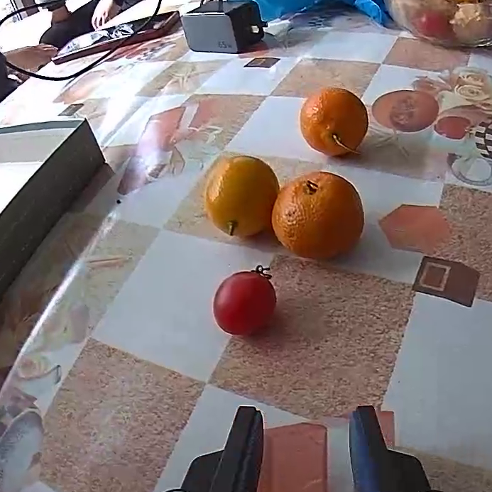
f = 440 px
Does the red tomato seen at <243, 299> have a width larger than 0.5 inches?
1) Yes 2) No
1) Yes
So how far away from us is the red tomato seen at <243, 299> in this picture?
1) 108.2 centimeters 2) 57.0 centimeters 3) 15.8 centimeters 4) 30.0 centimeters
3) 15.8 centimeters
